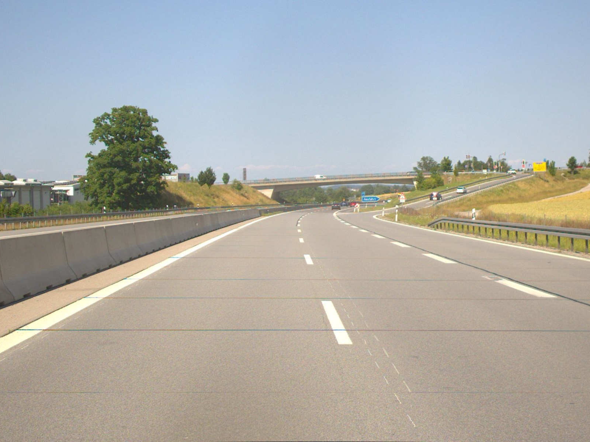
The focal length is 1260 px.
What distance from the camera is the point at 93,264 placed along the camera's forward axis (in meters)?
27.3

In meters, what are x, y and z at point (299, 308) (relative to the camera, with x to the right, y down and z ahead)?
(0.07, 1.24, 18.14)

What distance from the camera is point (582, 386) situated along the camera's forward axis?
34.6ft

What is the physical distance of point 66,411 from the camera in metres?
9.16

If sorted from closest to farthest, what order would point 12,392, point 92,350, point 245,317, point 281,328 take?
point 12,392 < point 92,350 < point 281,328 < point 245,317

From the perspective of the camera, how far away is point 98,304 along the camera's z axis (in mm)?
18614

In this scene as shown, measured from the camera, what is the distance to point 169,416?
9.01m

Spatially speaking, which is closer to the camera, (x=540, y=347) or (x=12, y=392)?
(x=12, y=392)

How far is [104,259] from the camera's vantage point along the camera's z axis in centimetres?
2878

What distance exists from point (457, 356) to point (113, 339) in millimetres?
3899

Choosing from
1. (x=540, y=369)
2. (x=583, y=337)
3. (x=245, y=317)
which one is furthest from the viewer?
(x=245, y=317)

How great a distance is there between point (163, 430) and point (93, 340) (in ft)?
18.9

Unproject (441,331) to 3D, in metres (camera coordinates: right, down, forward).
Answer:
(1.74, 1.31, 14.97)

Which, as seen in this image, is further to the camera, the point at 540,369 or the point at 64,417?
the point at 540,369

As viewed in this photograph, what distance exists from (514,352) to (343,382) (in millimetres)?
2897

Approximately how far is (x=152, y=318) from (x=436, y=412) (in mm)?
7650

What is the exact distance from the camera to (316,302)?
62.4ft

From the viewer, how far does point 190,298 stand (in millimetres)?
19664

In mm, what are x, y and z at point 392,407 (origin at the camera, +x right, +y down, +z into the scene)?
(735, 1391, 9474)

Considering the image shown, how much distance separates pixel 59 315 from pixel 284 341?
4.15 meters

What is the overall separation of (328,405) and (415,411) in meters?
0.72

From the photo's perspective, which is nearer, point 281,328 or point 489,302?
point 281,328

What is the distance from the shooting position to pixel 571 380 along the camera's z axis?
11.0 meters
